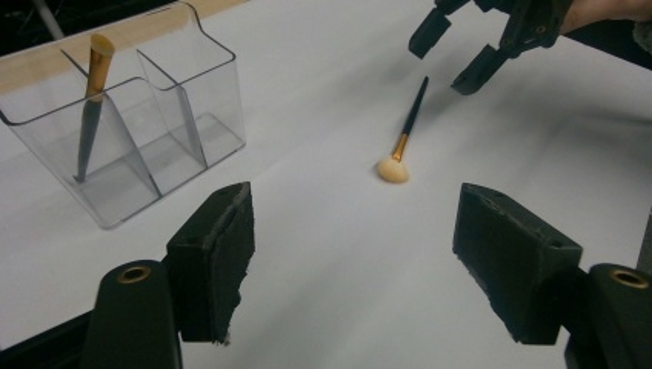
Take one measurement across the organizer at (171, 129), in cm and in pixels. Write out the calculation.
Real size ≈ 12.9 cm
Edge pixels: (37, 156), (219, 44)
Size in the image = √((219 - 37)² + (156 - 44)²) = 214 px
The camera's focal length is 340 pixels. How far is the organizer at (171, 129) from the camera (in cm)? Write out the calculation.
Distance from the camera = focal length × real size / size in the image = 340 × 12.9 / 214 = 20.5 cm
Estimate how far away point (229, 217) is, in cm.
8.0
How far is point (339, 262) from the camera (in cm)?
23.7
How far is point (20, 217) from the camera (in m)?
0.23
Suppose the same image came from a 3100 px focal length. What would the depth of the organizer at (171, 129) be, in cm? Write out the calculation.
Distance from the camera = focal length × real size / size in the image = 3100 × 12.9 / 214 = 186.9 cm
